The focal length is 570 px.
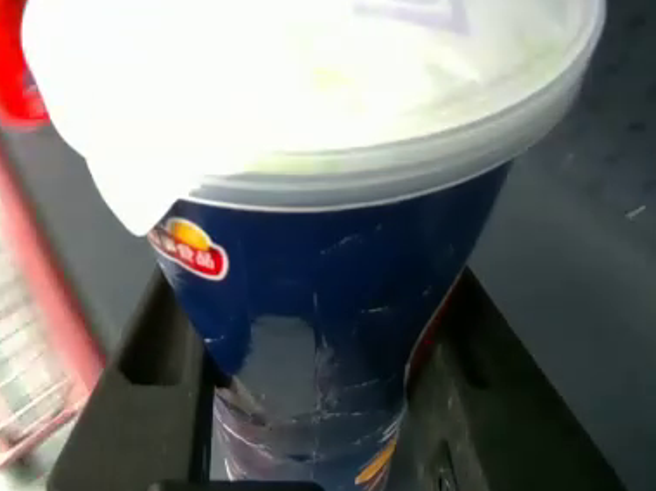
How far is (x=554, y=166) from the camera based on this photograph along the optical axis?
0.389m

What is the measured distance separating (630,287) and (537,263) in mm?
49

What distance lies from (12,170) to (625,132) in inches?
15.22

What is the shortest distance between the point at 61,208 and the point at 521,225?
0.959 ft

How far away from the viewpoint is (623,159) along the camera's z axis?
0.350m

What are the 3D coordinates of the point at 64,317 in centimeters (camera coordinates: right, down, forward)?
(-15.0, 4.1, 31.1)

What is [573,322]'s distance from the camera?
326 millimetres

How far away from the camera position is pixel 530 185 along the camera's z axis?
38.5cm

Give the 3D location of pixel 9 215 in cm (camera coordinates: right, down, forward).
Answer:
(-20.8, -2.0, 35.1)

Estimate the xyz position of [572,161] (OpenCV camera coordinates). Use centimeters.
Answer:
(15.1, -5.3, 37.8)

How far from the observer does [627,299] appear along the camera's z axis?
336 millimetres

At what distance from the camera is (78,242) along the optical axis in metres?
0.342

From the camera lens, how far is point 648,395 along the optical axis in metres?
0.304

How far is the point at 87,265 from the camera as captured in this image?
1.089 feet

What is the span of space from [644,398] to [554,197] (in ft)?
0.431

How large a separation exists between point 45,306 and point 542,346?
278mm

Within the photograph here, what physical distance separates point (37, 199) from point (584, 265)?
343mm

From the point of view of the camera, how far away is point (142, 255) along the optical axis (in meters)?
0.339
